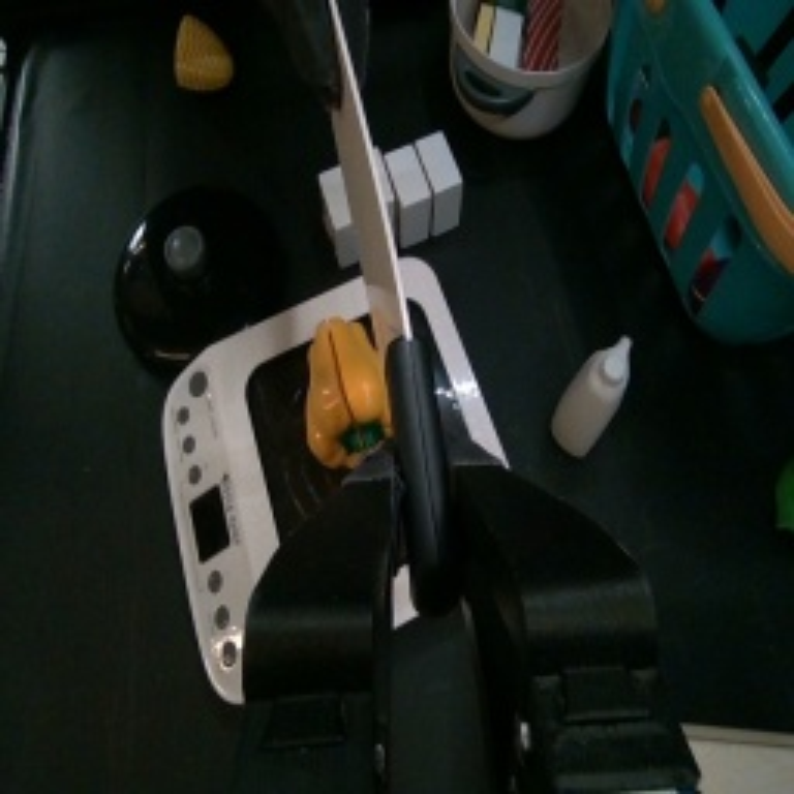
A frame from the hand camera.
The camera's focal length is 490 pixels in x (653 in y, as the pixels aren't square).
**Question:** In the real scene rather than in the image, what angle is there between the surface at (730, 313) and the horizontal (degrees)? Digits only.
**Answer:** 80

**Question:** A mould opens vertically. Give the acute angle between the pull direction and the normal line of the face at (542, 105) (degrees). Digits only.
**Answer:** 88

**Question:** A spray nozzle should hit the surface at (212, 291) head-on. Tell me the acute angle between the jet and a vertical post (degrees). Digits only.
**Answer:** 10

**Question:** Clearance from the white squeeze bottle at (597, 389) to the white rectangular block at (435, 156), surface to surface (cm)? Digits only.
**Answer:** 12.2

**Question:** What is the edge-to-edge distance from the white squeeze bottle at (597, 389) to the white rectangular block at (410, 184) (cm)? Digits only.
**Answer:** 12.7

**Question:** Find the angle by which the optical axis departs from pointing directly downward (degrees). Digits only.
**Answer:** 24

